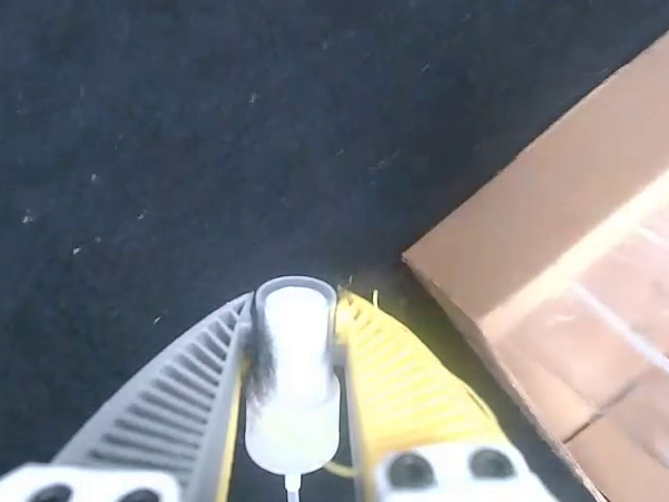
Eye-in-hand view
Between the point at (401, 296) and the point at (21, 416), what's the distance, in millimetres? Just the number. 135
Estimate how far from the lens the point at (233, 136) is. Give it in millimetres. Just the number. 153
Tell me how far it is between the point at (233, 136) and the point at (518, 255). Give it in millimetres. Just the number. 90
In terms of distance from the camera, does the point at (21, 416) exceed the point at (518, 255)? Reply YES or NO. YES
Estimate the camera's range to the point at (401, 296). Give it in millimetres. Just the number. 188
